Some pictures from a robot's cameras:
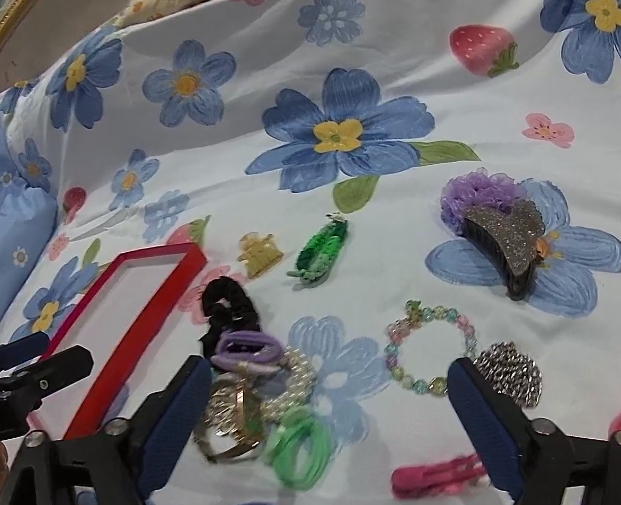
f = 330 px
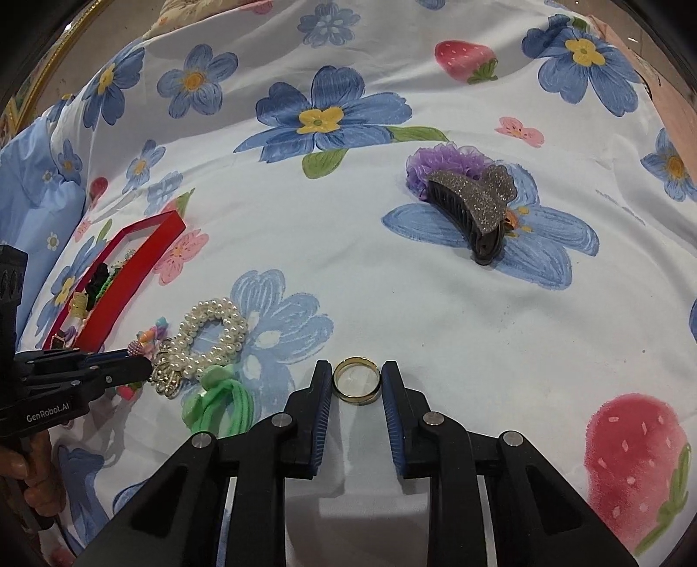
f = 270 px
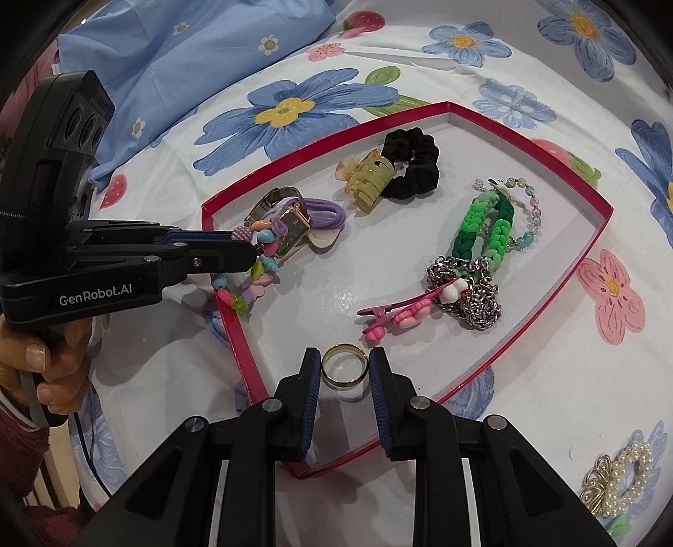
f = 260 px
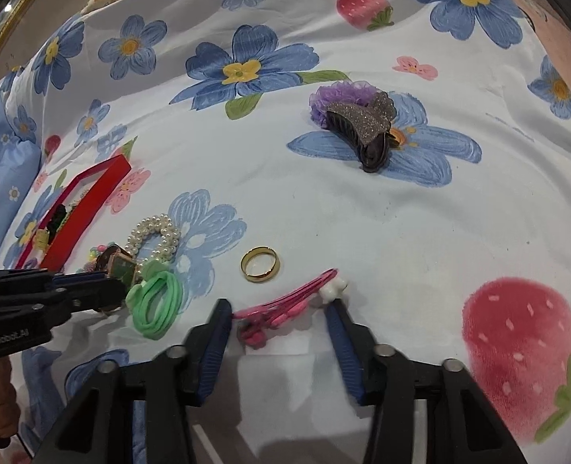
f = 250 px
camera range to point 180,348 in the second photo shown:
15cm
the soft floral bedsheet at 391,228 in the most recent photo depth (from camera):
14cm
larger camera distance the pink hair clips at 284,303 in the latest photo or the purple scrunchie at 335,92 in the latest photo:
the purple scrunchie
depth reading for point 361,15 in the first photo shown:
43cm
